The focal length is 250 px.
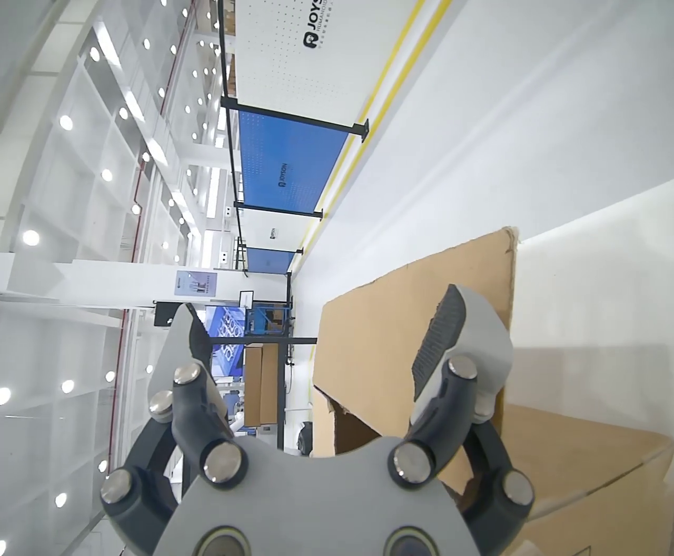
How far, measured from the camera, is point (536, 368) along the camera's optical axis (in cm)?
22.3

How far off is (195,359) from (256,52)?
6.984 feet

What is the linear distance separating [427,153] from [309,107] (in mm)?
1097

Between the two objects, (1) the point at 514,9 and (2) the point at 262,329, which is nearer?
(1) the point at 514,9

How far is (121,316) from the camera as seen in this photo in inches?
170.24

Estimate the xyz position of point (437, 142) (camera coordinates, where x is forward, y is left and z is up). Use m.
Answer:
(1.346, -0.568, 0.709)

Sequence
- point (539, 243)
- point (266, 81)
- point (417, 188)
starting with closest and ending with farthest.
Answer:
point (539, 243)
point (417, 188)
point (266, 81)

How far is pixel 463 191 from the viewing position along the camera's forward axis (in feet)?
3.786

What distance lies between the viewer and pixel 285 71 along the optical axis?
169.9cm

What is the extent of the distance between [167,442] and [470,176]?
4.375ft

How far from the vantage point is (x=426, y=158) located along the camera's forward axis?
1.427 metres

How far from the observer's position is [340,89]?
1866 mm

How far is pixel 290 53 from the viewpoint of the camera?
5.235 ft

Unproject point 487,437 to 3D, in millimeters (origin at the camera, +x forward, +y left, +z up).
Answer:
(75, -47, -50)

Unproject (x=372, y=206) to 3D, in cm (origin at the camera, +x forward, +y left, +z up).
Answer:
(200.2, -31.8, 52.5)

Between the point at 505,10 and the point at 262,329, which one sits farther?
the point at 262,329

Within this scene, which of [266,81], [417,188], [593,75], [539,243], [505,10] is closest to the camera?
[539,243]

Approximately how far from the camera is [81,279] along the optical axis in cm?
322.2

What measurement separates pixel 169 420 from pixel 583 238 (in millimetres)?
285

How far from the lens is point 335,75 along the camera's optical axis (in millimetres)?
1761

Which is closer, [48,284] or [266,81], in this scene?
[266,81]

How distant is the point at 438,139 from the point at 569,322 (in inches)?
56.05

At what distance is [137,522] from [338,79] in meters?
2.275
